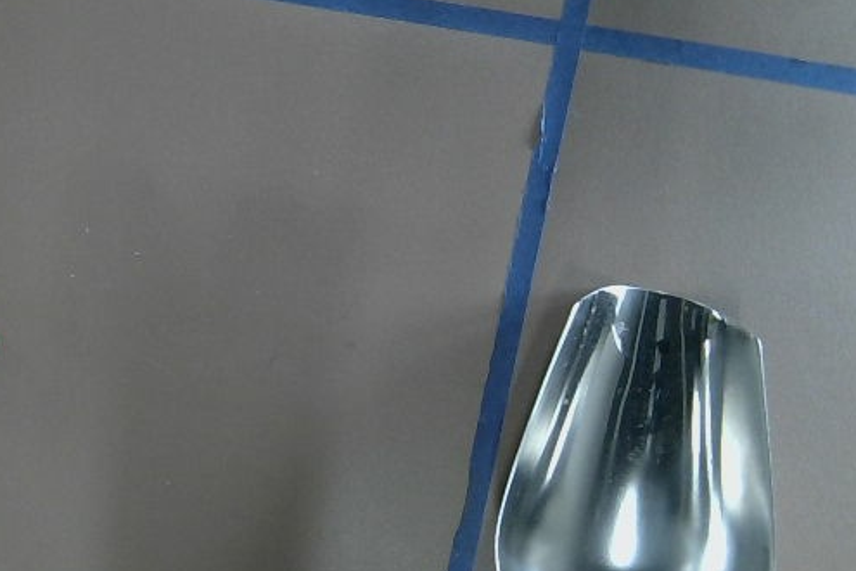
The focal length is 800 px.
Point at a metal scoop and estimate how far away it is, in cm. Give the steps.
Position in the image: (635, 523)
Edges: (500, 517), (772, 517)
Size in the image = 772 - 500 = 272 px
Physical size ~ 10.0 cm
Distance = focal length * physical size / size in the image = 800 * 10.0 / 272 = 29.4 cm
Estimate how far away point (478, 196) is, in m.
0.321
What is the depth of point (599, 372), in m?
0.311
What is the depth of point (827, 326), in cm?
31.1
